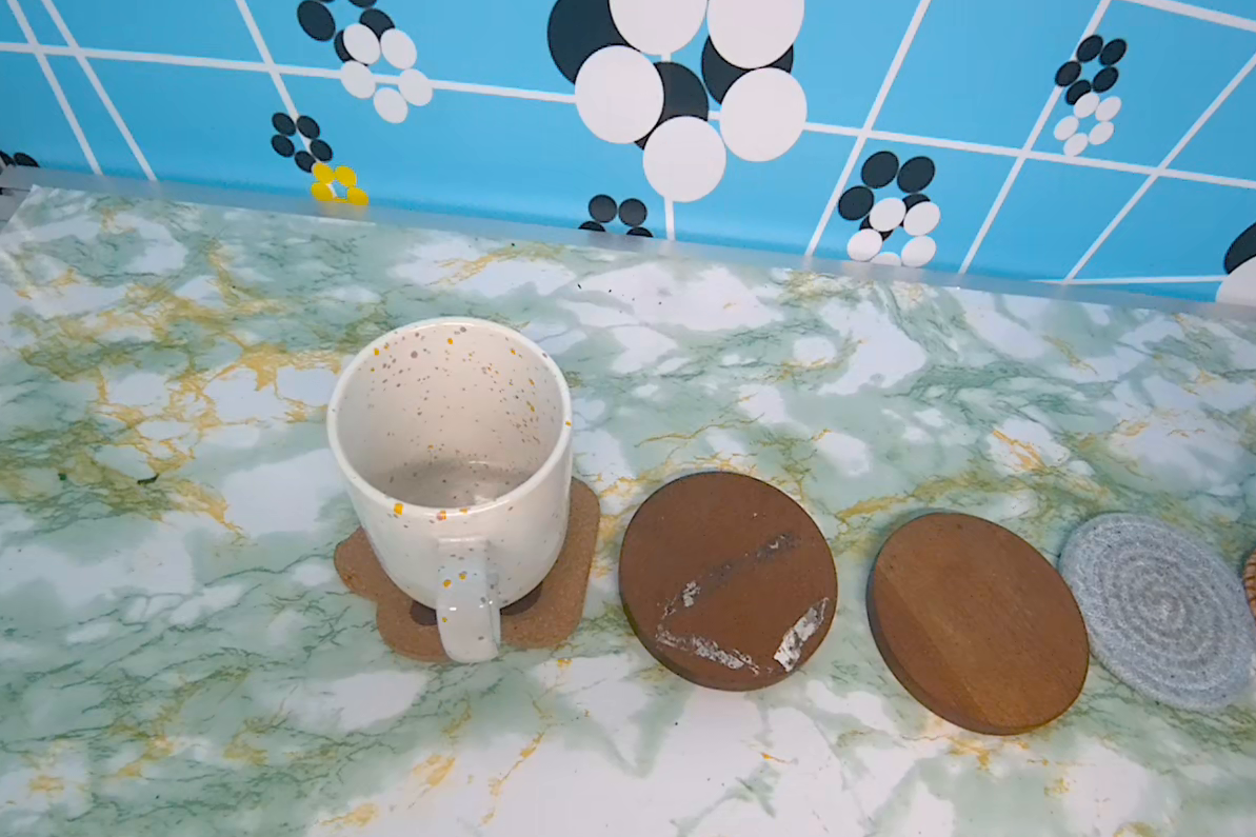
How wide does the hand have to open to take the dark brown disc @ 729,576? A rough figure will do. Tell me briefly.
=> Something like 11 centimeters.
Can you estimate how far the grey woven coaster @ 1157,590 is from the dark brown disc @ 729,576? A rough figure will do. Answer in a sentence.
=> I'd say 23 centimeters.
